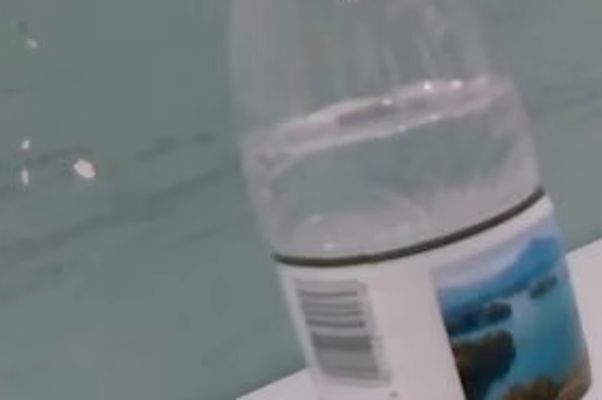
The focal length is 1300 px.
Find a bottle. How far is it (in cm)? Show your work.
Pixel: (386, 139)
Opposite edges: (266, 237), (534, 154)
Apparent size = sqrt((534 - 266)^2 + (237 - 154)^2) = 281 px
True size ≈ 6.2 cm
Depth = focal length * true size / apparent size = 1300 * 6.2 / 281 = 28.7 cm
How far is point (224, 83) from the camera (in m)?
0.59
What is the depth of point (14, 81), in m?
0.55
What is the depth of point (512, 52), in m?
0.65
